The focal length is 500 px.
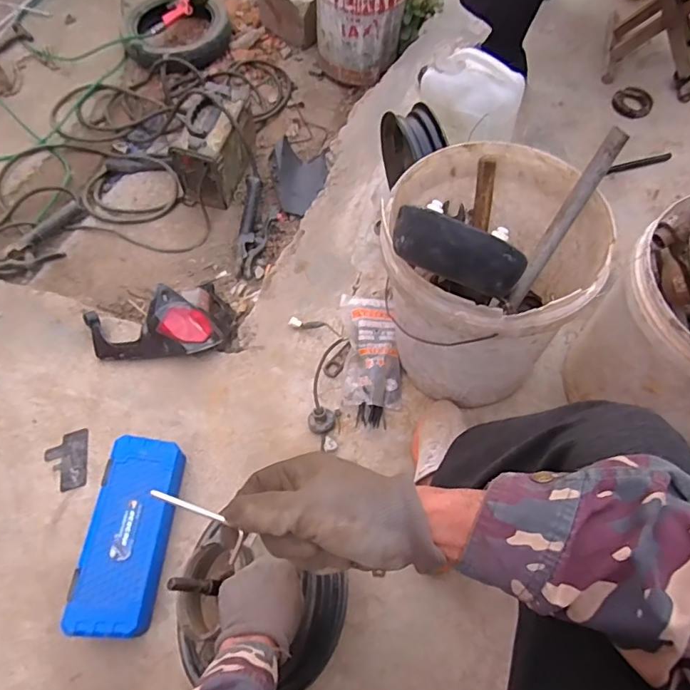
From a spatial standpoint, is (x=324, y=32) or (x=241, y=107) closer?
(x=241, y=107)

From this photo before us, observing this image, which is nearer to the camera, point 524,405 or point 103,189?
point 524,405

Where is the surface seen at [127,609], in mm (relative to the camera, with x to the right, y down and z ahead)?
(-327, 401, 759)

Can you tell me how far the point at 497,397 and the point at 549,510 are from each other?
58.5cm

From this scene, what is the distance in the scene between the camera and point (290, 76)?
1.68 metres

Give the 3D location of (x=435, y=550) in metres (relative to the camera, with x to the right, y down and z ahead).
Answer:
(0.060, 0.135, 0.318)

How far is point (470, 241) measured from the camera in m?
0.53

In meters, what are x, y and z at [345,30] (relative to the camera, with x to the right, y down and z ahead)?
(0.005, -0.933, 1.508)

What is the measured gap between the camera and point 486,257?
0.53 m

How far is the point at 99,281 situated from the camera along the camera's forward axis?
1323mm

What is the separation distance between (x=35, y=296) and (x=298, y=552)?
115.2 centimetres

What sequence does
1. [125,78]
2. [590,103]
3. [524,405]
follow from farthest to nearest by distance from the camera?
[125,78], [590,103], [524,405]

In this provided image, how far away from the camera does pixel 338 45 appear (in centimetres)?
155.2

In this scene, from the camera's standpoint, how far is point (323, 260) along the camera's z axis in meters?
1.16

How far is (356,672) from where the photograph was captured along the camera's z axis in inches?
29.06

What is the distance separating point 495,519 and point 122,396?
90.5 centimetres

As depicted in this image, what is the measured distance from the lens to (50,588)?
0.87 meters

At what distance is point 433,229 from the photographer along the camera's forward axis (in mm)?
538

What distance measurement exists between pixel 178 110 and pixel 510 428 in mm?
1301

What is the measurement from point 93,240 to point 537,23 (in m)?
1.32

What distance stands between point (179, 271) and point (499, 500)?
1185 millimetres

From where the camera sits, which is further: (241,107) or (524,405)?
(241,107)

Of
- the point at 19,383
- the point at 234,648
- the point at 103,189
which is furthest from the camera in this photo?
the point at 103,189
